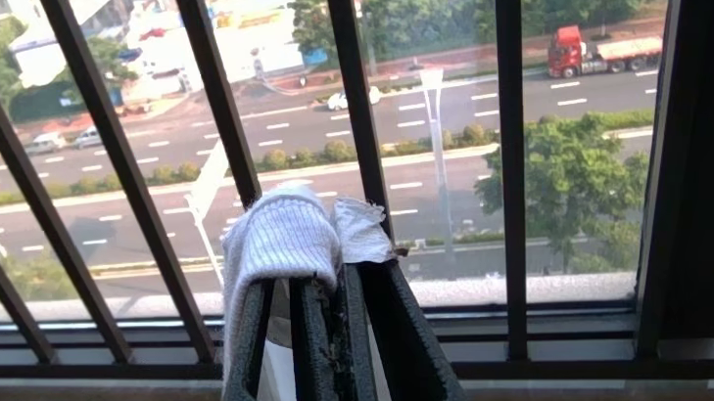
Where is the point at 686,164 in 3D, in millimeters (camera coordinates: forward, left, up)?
(625, -295, 31)

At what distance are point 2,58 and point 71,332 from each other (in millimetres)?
438

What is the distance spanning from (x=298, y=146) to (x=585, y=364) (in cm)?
39.9

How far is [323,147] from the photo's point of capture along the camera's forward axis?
68.4 centimetres

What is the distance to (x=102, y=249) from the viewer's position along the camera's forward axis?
2.693 ft

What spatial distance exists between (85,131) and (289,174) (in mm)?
247

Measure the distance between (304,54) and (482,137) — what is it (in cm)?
19.9

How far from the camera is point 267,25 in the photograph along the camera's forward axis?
0.604 metres

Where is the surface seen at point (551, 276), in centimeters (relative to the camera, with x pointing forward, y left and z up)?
(77.7, -22.5, -9.0)

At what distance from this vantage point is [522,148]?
0.654 metres

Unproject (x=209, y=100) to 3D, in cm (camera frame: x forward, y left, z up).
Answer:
(63.4, 15.0, 10.1)

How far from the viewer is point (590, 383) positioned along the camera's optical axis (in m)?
0.762

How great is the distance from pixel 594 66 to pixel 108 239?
1.979 feet

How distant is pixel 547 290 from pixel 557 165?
0.549 feet

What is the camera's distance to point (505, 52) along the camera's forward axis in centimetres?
59.1

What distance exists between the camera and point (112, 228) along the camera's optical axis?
0.812m

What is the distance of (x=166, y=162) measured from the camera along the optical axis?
72.1 cm

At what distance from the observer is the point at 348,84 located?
23.71 inches
